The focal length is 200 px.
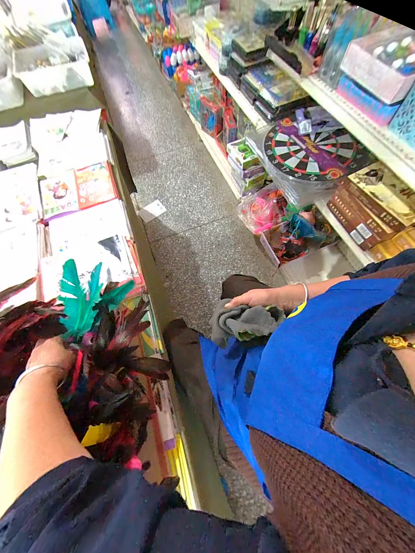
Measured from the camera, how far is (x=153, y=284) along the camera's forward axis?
1189mm

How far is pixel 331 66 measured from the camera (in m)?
0.525

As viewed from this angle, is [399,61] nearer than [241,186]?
Yes

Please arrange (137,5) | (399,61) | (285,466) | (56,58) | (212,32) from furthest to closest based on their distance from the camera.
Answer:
(137,5) > (56,58) > (212,32) > (399,61) > (285,466)

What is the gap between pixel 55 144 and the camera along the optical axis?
0.793m

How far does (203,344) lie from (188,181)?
1.344 metres

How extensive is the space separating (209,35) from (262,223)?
3.267 ft

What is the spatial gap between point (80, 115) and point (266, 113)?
803mm

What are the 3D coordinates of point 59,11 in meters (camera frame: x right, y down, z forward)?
(-0.845, -1.516, 1.122)

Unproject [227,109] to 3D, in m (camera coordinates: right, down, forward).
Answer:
(0.131, -1.109, 1.304)

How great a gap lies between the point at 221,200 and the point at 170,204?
1.259ft

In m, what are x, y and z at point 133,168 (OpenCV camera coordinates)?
(-0.574, -0.837, 1.521)

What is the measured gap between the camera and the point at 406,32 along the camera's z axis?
418mm

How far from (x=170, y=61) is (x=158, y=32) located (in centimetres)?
17.8

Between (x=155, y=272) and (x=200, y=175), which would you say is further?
(x=200, y=175)

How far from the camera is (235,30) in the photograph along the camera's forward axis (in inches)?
34.09

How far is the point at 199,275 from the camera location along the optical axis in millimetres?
1240

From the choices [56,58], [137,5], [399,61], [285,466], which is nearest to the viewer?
[285,466]

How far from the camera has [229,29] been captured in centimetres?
88.4

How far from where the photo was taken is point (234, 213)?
1.370 metres

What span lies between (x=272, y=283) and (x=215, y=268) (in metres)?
0.369

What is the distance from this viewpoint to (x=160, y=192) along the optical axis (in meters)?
1.488

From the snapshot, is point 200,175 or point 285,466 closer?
point 285,466
